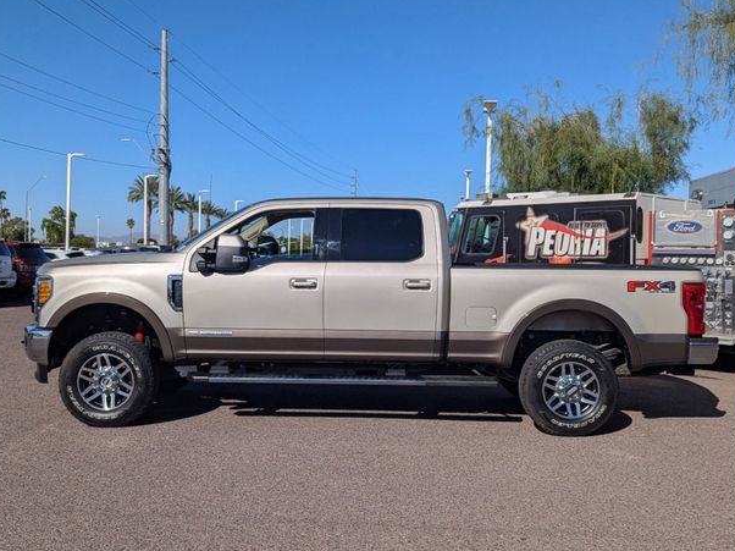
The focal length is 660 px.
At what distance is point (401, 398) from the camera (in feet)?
23.3

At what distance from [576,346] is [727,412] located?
221cm

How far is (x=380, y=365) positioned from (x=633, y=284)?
7.69ft

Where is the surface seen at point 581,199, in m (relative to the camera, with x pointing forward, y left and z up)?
(11.18, -3.60, 1.27)

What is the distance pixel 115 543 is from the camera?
11.8 ft

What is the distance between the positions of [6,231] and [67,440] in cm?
8102

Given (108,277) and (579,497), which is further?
(108,277)

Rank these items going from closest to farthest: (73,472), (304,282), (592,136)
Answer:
(73,472) < (304,282) < (592,136)

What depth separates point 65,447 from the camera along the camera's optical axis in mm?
5182

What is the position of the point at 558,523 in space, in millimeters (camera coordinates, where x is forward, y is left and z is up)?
(3979, -1144, -1485)

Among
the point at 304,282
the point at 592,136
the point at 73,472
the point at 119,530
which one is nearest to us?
the point at 119,530

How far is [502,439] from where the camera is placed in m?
5.69

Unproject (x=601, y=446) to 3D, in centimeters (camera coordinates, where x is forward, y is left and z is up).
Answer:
(555, -195, -143)

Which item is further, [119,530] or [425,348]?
[425,348]

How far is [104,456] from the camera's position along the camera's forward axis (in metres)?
5.00

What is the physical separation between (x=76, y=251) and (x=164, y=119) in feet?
22.2

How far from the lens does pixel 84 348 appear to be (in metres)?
5.82

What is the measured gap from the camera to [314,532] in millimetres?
3783

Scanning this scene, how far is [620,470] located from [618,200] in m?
6.88

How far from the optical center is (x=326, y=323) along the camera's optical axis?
585 cm

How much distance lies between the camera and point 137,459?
4.94 meters

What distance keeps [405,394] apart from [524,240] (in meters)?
5.18

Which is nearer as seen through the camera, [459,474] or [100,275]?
[459,474]
